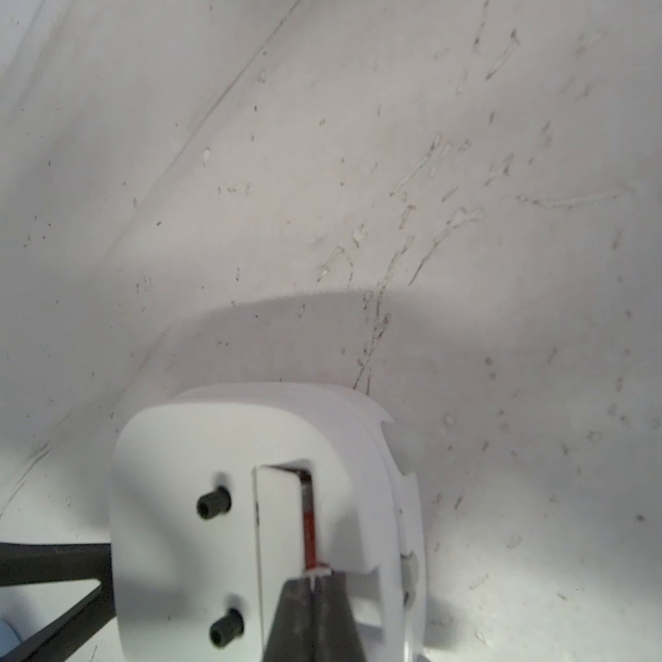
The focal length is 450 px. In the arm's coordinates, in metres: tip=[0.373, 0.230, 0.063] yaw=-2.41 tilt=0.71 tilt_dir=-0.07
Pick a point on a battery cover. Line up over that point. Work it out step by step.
Battery cover: at (280, 526)
Where the gripper would land: (389, 532)
Offset right in the picture ~ -0.013 m
Offset up in the picture ~ 0.011 m
Picture right, in the arm's axes = (cos(yaw), sin(yaw)) = (cos(-2.41), sin(-2.41)) = (-0.744, -0.668)
Picture up, in the arm's axes = (-sin(yaw), cos(yaw)) = (0.668, -0.744)
Move = offset right * picture right + offset up * picture up = -0.013 * (-0.744, -0.668) + 0.011 * (0.668, -0.744) = (0.017, 0.001) m
Goal = tip + move = (0.373, 0.230) + (0.017, 0.001) = (0.390, 0.231) m
Distance to move = sqrt(0.017**2 + 0.001**2) = 0.017 m
Lined up already (within 0.02 m)? 0.017 < 0.02, so yes
